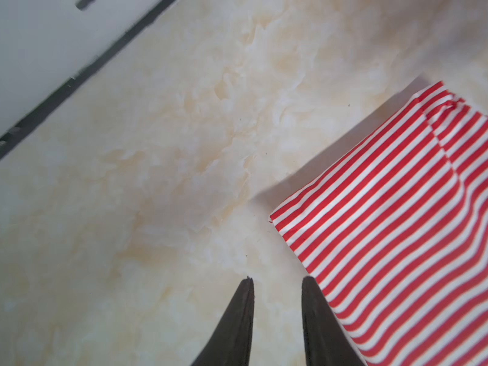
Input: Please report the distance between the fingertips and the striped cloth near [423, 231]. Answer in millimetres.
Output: Right now, the striped cloth near [423, 231] is 156 millimetres from the gripper tips.
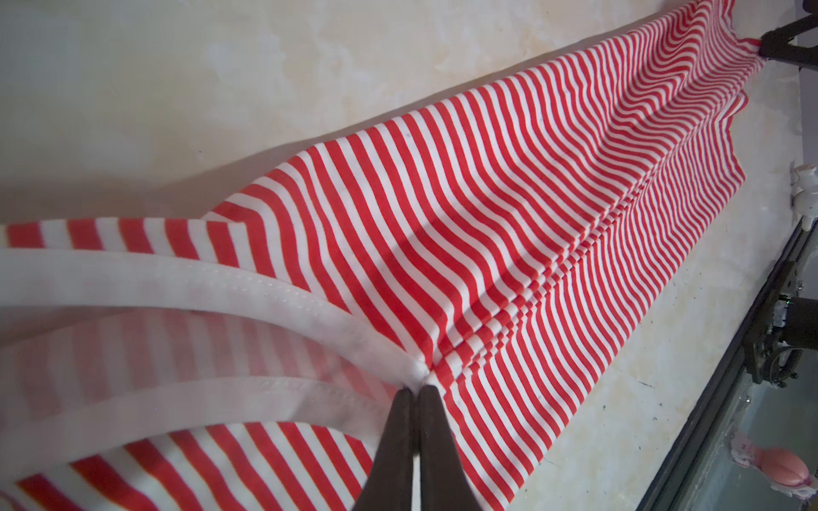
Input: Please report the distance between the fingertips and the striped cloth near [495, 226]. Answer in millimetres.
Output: Right now, the striped cloth near [495, 226] is 95 millimetres from the gripper tips.
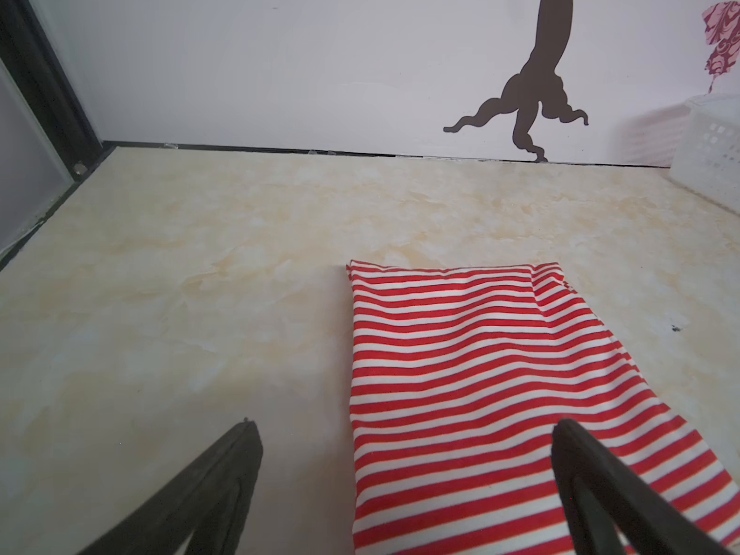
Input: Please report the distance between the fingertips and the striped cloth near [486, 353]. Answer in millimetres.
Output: Right now, the striped cloth near [486, 353] is 137 millimetres from the gripper tips.
